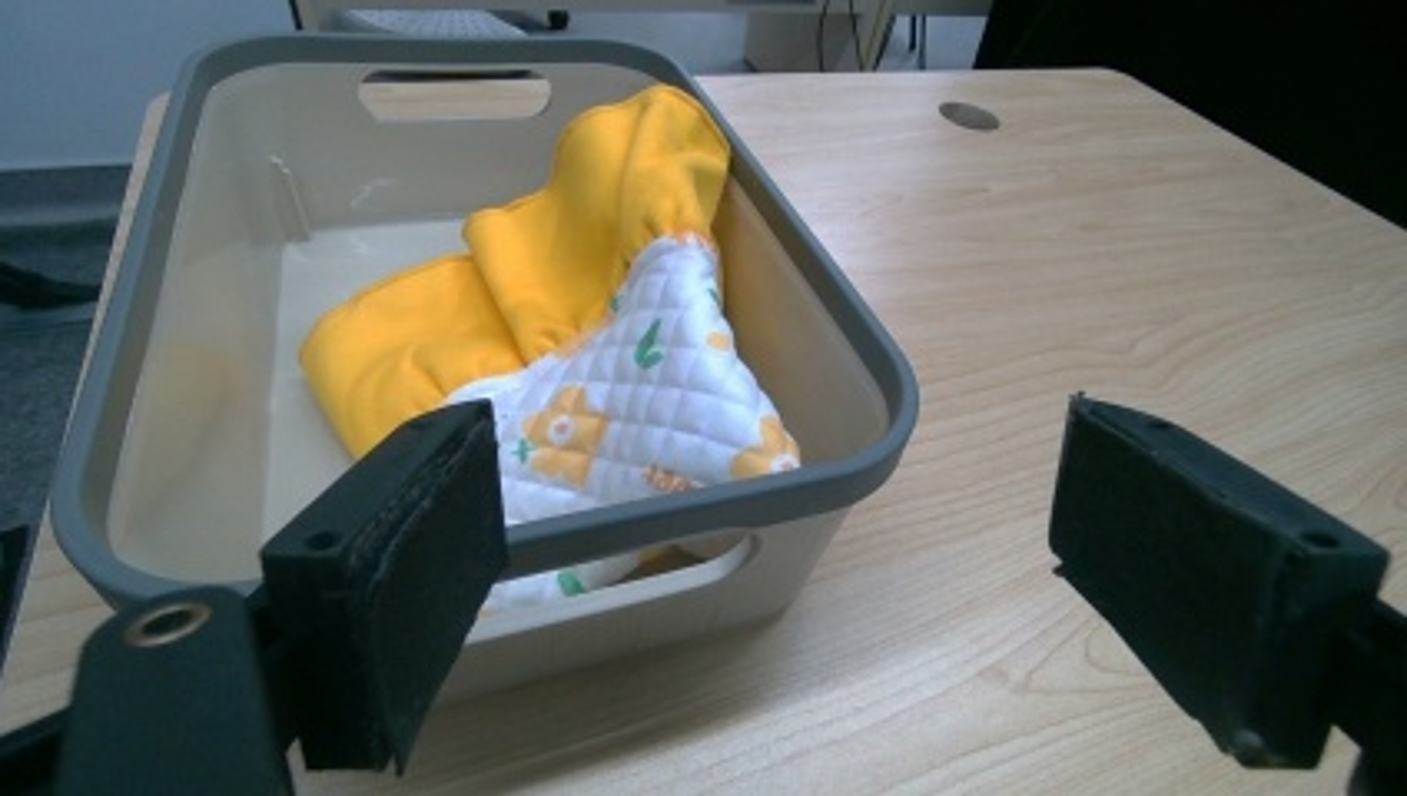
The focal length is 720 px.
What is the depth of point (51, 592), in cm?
21.3
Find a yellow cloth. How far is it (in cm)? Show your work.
Location: (452, 323)
Opposite edges: (333, 419), (712, 123)
Span in pixels = √((712 − 333)² + (419 − 123)²) = 481 px
True span ≈ 16.8 cm
Depth = focal length × true span ÷ span in pixels = 720 × 16.8 ÷ 481 = 25.1 cm
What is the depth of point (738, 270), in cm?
27.4
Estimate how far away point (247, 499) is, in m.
0.223
